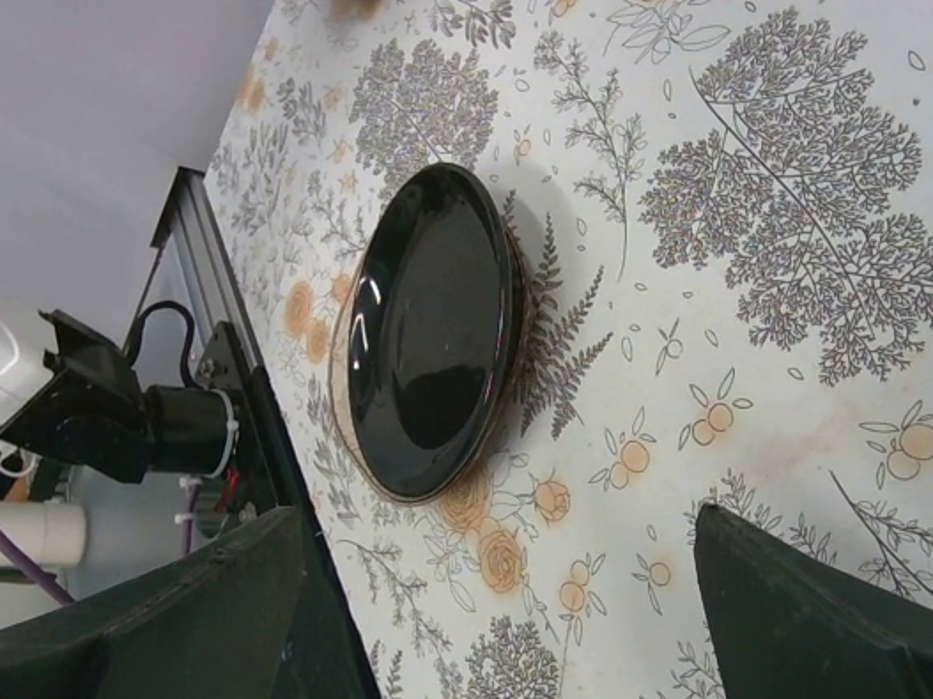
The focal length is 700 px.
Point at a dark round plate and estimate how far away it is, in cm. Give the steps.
Pixel: (431, 322)
Edge pixels: (379, 487), (480, 183)
Apparent span = sqrt((480 - 379)^2 + (487 - 183)^2) = 320 px
Actual span: about 14.6 cm
Distance = focal length * actual span / apparent span = 700 * 14.6 / 320 = 31.9 cm
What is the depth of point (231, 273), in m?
0.567
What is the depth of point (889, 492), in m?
0.192
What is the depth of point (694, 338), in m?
0.243
